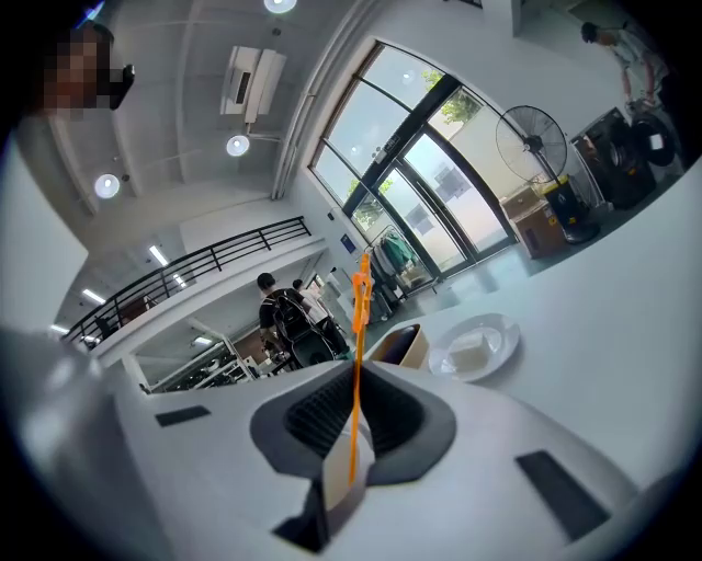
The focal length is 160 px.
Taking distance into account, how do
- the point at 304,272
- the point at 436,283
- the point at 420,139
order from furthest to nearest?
the point at 304,272 > the point at 436,283 > the point at 420,139

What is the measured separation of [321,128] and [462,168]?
3474 millimetres

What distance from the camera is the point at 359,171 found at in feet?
11.265

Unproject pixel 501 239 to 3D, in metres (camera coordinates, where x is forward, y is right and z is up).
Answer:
(2.279, 2.488, 0.674)

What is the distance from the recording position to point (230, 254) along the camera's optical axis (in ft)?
11.434

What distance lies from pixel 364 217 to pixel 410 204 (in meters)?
1.226

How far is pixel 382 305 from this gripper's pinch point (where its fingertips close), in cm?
359.4

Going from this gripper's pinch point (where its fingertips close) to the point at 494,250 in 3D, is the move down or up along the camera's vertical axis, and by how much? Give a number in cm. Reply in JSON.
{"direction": "up", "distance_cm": 55.5}

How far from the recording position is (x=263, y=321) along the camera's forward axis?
1.685 m

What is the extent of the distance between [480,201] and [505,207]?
603 mm

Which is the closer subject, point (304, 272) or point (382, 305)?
point (382, 305)

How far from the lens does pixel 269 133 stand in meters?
3.329

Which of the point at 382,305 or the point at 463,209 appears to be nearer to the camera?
the point at 463,209

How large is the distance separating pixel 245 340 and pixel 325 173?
24.879 feet

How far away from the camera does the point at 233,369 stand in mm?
2669

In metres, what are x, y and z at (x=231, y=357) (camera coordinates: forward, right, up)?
(2.594, -2.415, -1.537)

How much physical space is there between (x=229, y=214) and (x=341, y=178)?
3.289 m

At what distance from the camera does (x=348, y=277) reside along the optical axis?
4.801m

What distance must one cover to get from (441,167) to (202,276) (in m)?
5.378

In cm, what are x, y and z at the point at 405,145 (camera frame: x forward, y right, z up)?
(253.9, 90.2, 248.8)

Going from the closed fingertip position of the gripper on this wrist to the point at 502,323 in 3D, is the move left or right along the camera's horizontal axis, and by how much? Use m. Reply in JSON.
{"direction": "right", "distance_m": 0.257}

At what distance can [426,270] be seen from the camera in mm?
3515

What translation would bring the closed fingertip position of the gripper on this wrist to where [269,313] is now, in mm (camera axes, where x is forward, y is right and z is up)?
(1563, -947, -334)

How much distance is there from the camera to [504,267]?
186.8 centimetres

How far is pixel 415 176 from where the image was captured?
109.19 inches

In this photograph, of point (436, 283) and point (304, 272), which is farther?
point (304, 272)

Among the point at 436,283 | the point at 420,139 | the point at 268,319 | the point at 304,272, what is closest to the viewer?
the point at 268,319
